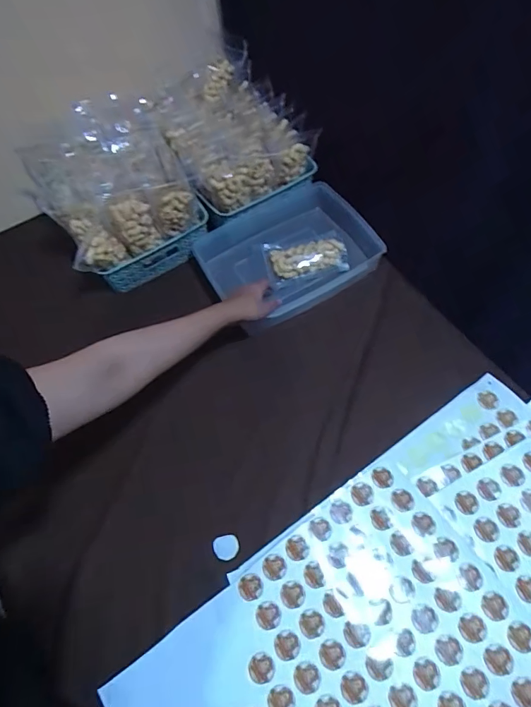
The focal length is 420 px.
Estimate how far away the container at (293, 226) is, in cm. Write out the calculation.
Opposite edges: (215, 293), (361, 215)
Physical size ≈ 30.9 cm
Size in pixels = sqrt((361 - 215)^2 + (293 - 215)^2) = 166 px
Distance = focal length * physical size / size in pixels = 420 * 30.9 / 166 = 78.2 cm
